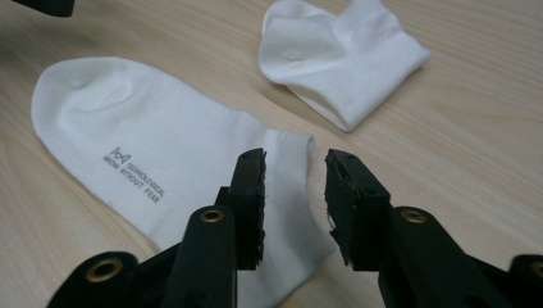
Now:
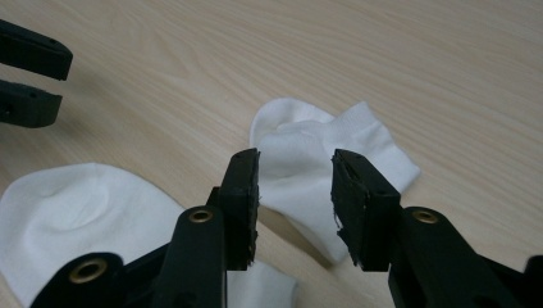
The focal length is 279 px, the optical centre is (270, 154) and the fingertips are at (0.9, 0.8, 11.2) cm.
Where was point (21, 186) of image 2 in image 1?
[53, 74]
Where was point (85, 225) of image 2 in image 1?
[114, 104]
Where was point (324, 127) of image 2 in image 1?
[333, 18]
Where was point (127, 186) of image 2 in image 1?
[149, 76]
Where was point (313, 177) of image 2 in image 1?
[324, 60]
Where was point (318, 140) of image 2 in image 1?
[328, 26]
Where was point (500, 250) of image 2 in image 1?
[510, 120]
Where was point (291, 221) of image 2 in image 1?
[304, 99]
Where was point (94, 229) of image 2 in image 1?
[122, 107]
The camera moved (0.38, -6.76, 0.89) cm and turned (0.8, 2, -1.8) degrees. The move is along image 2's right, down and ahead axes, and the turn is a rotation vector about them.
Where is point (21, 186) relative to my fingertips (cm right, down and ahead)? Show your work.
In image 1: (53, 74)
Lens distortion: small
With the camera's turn undone = (53, 74) rotated by (-0.8, -2, 1.8) degrees = (41, 69)
Parallax in y = 69 - 186 = -117 px
Pixels from centre = 69 - 154 = -85 px
Depth = (focal length · move down - pixels from centre · move ahead) / parallax = (279 · (-6.76) - (-85) · 0.89) / (-117) = (-1886.04 - (-75.65)) / (-117) = -1810.39 / (-117) = 15.5 cm
Right of the camera ≈ -14.0 cm
Down from the camera ≈ 1.8 cm
From the fingertips = (right, down, depth) - fingertips = (-14.0, 1.8, 15.5) - (0.9, 0.8, 11.2) = (-14.9, 1.0, 4.3) cm
Would closing now pinch that exact spot? no
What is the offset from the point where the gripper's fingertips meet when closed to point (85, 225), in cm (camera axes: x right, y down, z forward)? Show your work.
In image 1: (114, 104)
Lens distortion: small
With the camera's turn undone = (114, 104) rotated by (-0.8, -2, 1.8) degrees = (103, 102)
Parallax in y = 102 - 225 = -123 px
Pixels from centre = 102 - 154 = -52 px
Depth = (focal length · move down - pixels from centre · move ahead) / parallax = (279 · (-6.76) - (-52) · 0.89) / (-123) = (-1886.04 - (-46.28)) / (-123) = -1839.76 / (-123) = 15.0 cm
Right of the camera ≈ -10.1 cm
Down from the camera ≈ 3.8 cm
From the fingertips = (right, down, depth) - fingertips = (-10.1, 3.8, 15.0) - (0.9, 0.8, 11.2) = (-11.0, 3.0, 3.8) cm
Would closing now pinch that exact spot? no
